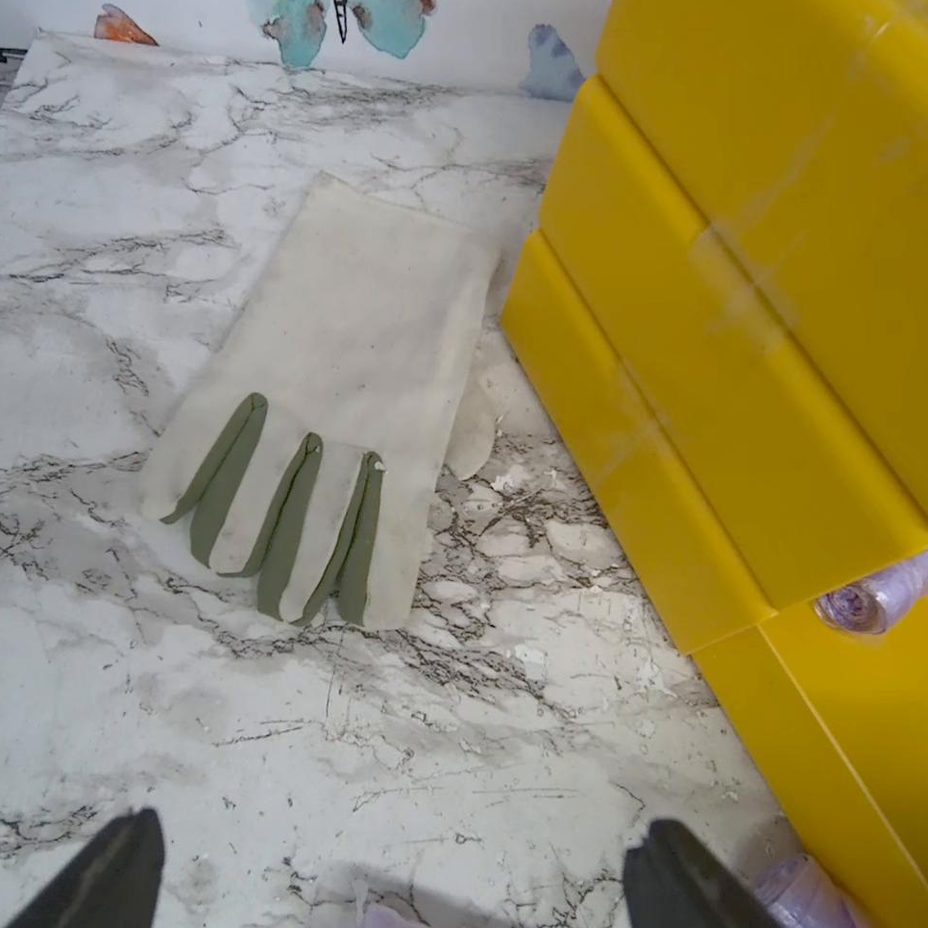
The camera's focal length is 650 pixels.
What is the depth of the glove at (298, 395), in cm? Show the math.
Actual size ≈ 13.8 cm
Opposite edges: (208, 363), (445, 449)
Size in the image = √((445 - 208)² + (449 - 363)²) = 252 px
Distance = focal length · actual size / size in the image = 650 · 13.8 / 252 = 35.6 cm
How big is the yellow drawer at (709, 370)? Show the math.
Actual size ≈ 19.6 cm
Opposite edges: (556, 161), (860, 576)
Size in the image = √((860 - 556)² + (576 - 161)²) = 514 px
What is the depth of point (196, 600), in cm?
30.8
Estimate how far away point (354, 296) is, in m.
0.387
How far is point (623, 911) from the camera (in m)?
0.272
